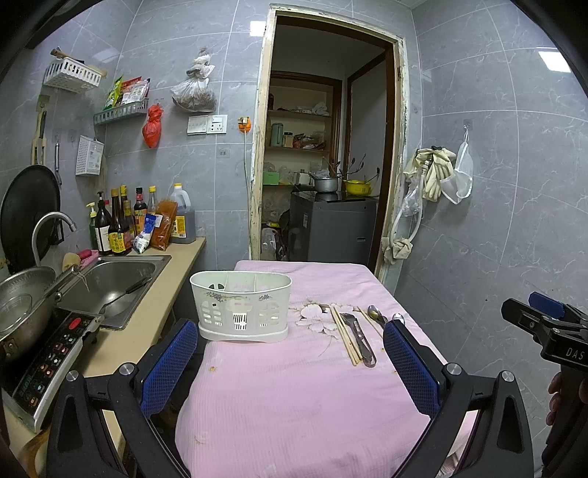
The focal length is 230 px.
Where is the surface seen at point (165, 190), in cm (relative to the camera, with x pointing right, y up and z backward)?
(-54.7, 28.8, -85.3)

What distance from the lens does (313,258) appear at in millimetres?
1506

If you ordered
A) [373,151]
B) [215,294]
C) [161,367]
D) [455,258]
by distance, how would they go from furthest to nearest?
[373,151] → [455,258] → [215,294] → [161,367]

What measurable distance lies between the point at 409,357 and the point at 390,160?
1.208 meters

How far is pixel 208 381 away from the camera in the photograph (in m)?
0.317

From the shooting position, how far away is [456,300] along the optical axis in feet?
2.556

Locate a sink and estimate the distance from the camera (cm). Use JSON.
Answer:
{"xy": [107, 276], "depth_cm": 65.2}

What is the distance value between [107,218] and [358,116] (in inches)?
77.35

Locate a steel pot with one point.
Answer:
(22, 298)

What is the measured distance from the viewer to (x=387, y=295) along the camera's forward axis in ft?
2.038

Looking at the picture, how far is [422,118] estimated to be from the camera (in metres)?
0.884

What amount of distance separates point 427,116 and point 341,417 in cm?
128.9

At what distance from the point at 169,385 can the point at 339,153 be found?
2.308 meters

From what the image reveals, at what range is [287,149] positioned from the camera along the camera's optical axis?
2.104 m

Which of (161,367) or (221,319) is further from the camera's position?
(221,319)

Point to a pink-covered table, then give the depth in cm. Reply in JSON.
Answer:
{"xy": [294, 386], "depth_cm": 32.4}

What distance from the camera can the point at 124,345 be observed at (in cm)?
33.5

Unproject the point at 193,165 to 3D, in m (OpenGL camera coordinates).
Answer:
(-0.411, 0.386, -0.841)

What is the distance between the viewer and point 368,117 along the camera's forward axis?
1.477 meters

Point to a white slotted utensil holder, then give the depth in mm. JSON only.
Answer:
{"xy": [241, 305], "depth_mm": 378}

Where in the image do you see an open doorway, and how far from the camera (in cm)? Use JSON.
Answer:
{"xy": [323, 166], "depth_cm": 220.4}

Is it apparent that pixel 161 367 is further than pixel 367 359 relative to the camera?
No

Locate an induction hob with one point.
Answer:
(48,353)
